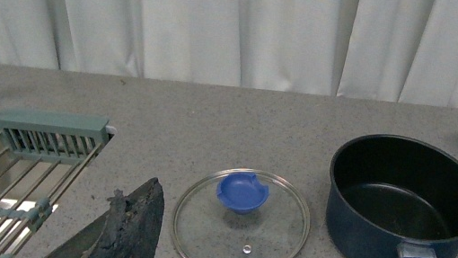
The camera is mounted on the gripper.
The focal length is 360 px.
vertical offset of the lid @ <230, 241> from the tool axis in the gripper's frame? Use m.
Down: 0.257 m
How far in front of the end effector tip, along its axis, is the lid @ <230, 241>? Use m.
~0.215 m
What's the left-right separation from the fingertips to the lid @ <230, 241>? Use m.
Left: 0.064 m
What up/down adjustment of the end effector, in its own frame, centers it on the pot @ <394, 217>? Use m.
Down: 0.264 m
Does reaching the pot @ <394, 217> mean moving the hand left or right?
Right
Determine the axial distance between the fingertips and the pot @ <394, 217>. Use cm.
~26.0 cm
